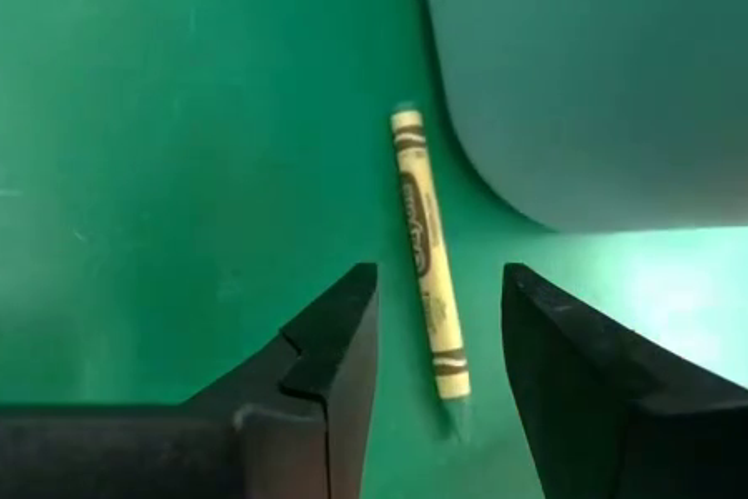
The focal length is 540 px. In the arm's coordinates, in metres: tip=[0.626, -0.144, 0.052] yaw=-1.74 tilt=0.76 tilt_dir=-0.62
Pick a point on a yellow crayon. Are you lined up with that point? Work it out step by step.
Yellow crayon: at (428, 248)
Spot straight below the gripper: (383, 315)
Error right in the picture: about 0.009 m
Error up in the picture: about 0.017 m
Picture right, in the arm's axes = (cos(yaw), sin(yaw)) = (cos(-1.74), sin(-1.74)) = (-0.168, -0.986)
Picture up, in the arm's axes = (-sin(yaw), cos(yaw)) = (0.986, -0.168)
Move = error right * picture right + error up * picture up = 0.009 * (-0.168, -0.986) + 0.017 * (0.986, -0.168) = (0.015, -0.012) m
New position = tip + move = (0.626, -0.144) + (0.015, -0.012) = (0.641, -0.156) m
Length of the move = sqrt(0.015^2 + (-0.012)^2) = 0.019 m
Lined up (within 0.02 m)? 0.019 < 0.02, so yes
